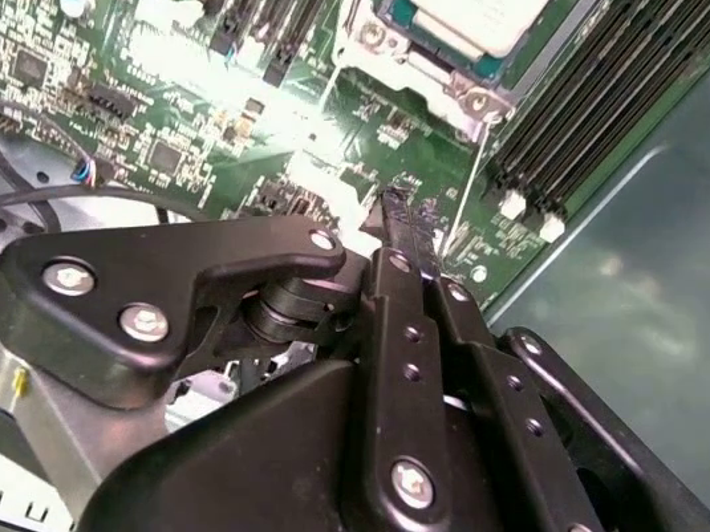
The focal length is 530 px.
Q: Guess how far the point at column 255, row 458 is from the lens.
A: The camera sees the point at column 255, row 458 at a depth of 2.5 inches.
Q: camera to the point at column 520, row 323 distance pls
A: The estimated depth of the point at column 520, row 323 from the camera is 9.2 inches.
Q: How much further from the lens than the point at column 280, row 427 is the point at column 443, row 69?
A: Measured from the camera, the point at column 443, row 69 sits behind the point at column 280, row 427 by 4.9 inches.
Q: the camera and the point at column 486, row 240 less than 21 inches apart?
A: yes
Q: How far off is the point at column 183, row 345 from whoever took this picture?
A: In this image, the depth of the point at column 183, row 345 is roughly 2.8 inches.
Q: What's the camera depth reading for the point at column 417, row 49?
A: Looking through the camera, the point at column 417, row 49 is about 7.5 inches away.
